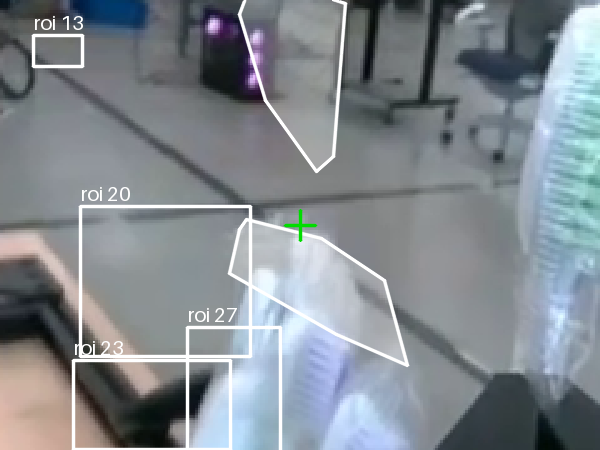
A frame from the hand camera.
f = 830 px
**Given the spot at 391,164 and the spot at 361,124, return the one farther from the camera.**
spot at 361,124

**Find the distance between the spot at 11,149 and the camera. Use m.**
3.71

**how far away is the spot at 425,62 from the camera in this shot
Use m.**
5.05

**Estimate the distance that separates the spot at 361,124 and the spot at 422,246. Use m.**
1.81

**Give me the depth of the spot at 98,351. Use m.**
0.52

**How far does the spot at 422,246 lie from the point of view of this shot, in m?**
3.14

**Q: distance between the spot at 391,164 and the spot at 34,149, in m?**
1.59

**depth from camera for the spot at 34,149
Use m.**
3.74

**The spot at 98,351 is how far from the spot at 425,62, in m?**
4.74

